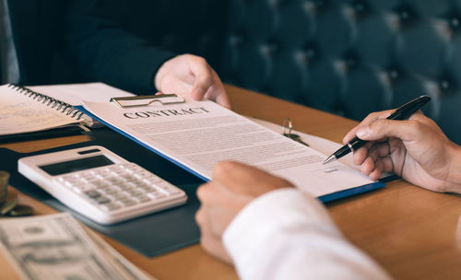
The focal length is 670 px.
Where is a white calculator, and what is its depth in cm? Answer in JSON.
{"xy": [100, 184], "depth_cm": 60.4}
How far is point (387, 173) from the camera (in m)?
0.75
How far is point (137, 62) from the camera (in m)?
1.03
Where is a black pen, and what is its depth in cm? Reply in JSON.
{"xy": [395, 115], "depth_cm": 74.9}
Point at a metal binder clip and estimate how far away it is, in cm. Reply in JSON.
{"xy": [149, 100], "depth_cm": 77.6}
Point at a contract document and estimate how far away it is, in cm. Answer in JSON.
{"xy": [227, 143], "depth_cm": 70.9}
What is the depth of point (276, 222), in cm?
50.9
